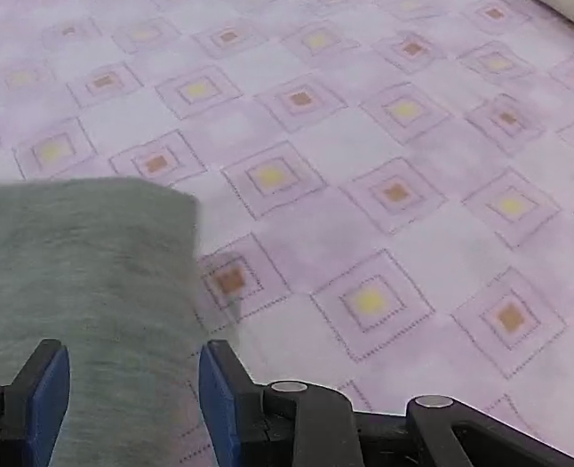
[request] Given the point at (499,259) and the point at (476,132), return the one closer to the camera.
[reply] the point at (499,259)
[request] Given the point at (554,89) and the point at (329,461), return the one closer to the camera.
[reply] the point at (329,461)
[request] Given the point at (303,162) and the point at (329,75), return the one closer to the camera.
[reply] the point at (303,162)
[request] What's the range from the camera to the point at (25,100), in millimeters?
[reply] 370 mm
